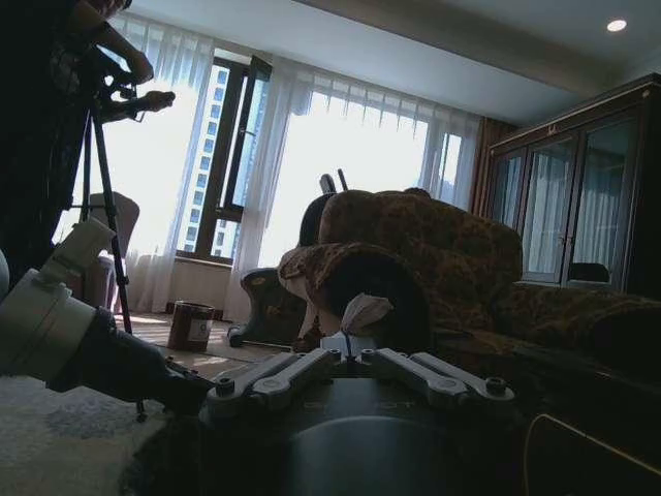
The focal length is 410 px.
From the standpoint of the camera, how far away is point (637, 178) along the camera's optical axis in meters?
2.446

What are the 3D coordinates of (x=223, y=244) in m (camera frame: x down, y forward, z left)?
(-0.047, 3.582, 0.892)

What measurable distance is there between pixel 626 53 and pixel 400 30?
5.573 ft

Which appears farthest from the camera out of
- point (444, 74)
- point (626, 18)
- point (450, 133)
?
point (450, 133)

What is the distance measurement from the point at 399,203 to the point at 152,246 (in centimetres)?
228.6

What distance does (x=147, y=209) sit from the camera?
10.754ft

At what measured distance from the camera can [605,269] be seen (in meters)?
2.604

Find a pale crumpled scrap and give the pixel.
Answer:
(364, 310)

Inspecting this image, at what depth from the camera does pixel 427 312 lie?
1.113 metres

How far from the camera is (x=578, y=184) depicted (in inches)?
112.56

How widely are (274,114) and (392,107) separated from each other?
1123 mm

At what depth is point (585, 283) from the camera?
269.2 cm

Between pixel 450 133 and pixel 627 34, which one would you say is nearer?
pixel 627 34

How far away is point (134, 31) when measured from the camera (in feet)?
10.608

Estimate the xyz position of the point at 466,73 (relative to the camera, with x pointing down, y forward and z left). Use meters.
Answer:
(-1.417, 3.250, -1.140)

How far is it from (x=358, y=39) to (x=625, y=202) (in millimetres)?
2136

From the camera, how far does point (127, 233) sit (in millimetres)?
2748

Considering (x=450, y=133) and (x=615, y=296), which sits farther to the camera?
(x=450, y=133)
